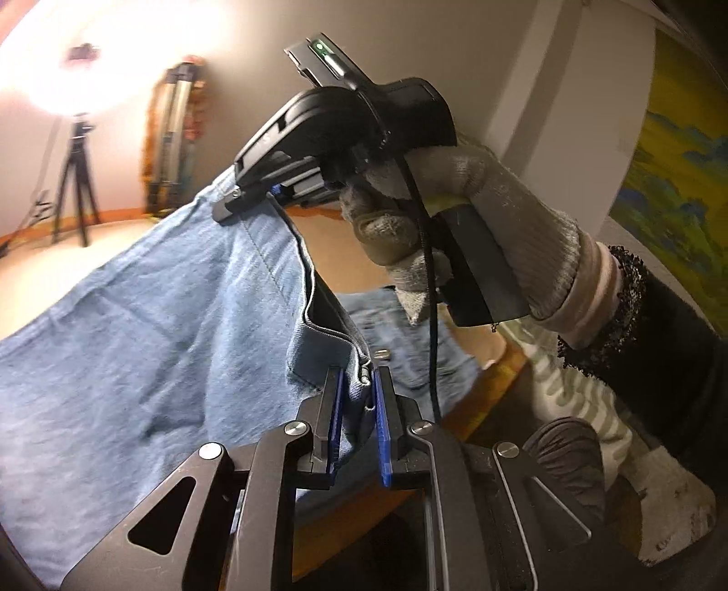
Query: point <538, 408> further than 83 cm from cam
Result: no
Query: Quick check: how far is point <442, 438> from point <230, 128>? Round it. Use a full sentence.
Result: The distance of point <442, 438> from point <230, 128> is about 59 cm.
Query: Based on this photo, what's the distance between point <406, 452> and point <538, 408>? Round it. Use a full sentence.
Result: The 3D distance between point <406, 452> and point <538, 408> comes to 54 cm.
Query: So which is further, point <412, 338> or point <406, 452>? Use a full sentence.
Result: From the camera's viewpoint, the farther of point <412, 338> and point <406, 452> is point <412, 338>.
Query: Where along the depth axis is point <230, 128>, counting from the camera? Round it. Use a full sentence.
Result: Point <230, 128> is at a depth of 43 cm.
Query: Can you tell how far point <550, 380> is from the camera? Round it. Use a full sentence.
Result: Point <550, 380> is at a depth of 47 cm.
